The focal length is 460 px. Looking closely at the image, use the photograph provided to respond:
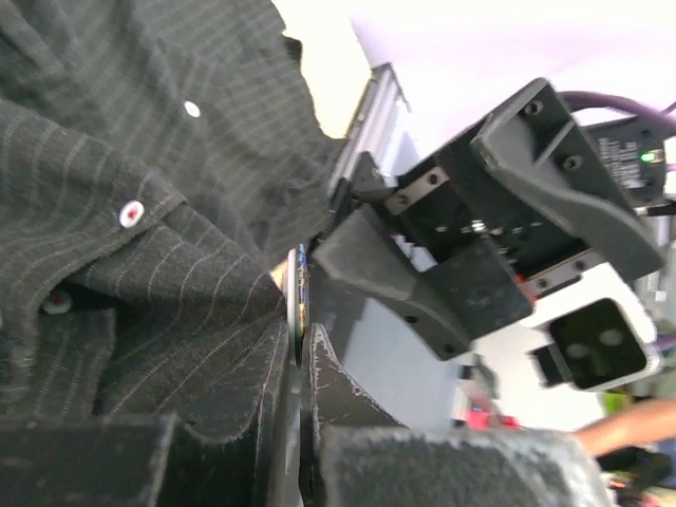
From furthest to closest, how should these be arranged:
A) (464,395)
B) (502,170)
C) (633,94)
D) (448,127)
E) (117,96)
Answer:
(464,395), (448,127), (633,94), (117,96), (502,170)

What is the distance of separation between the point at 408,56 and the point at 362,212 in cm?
58.3

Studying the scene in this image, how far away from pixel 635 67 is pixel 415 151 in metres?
0.335

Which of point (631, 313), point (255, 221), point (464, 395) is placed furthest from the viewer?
point (464, 395)

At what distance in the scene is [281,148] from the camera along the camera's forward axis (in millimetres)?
472

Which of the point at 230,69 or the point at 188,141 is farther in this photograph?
the point at 230,69

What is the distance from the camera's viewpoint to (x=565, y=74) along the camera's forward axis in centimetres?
67.9

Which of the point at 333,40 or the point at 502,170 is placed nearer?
the point at 502,170

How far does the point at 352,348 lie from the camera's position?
0.566 metres

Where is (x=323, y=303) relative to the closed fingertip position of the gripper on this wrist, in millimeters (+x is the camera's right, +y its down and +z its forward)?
(-4, 33, 376)

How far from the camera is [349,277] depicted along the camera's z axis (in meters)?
0.190

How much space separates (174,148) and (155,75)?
53 millimetres

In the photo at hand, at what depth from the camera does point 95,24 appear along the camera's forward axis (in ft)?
0.996

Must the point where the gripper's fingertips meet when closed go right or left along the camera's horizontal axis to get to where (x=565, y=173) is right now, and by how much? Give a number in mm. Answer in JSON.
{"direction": "right", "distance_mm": 113}

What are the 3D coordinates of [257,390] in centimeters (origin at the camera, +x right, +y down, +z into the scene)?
(-1.6, 2.6, 8.7)

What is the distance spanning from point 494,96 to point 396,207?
576 millimetres

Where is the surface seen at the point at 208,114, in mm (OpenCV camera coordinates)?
(-110, -118, 383)

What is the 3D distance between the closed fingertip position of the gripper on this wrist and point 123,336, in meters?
0.078

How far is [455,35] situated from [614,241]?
1.925 ft

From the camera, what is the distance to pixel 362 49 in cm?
73.8

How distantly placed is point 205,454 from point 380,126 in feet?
2.284

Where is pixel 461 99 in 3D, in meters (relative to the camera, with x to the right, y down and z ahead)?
(0.203, -0.254, 0.761)

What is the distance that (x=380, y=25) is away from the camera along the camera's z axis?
2.304 ft

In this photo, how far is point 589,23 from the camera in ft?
2.026

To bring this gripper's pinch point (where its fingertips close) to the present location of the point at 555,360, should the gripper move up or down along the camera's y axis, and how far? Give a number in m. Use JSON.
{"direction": "down", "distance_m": 0.037}

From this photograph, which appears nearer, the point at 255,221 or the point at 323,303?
the point at 255,221

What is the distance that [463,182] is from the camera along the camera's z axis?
23.2 cm
